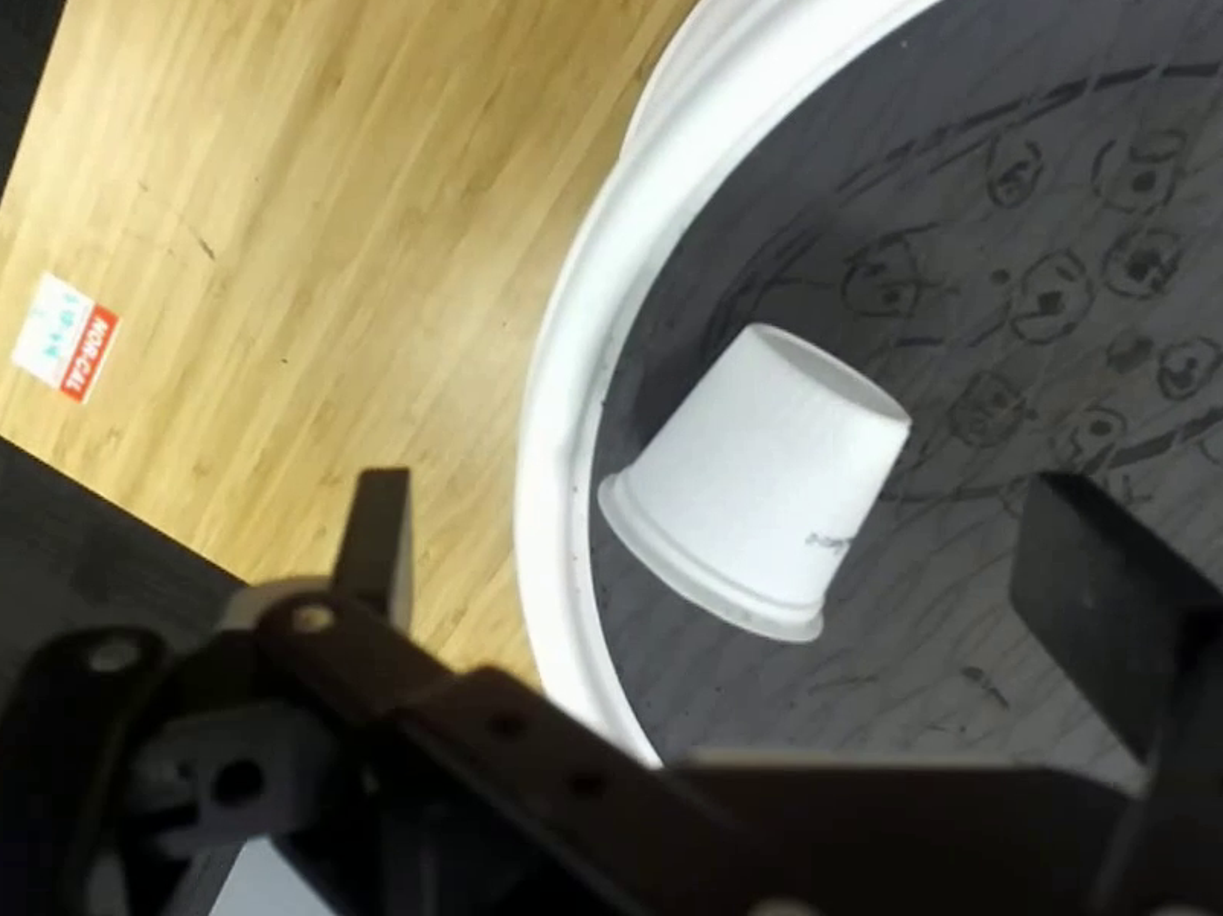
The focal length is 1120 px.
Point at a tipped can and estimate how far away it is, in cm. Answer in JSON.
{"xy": [767, 482], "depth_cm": 19.6}
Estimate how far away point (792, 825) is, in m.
0.09
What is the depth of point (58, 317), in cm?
47.3
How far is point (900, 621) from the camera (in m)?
0.25
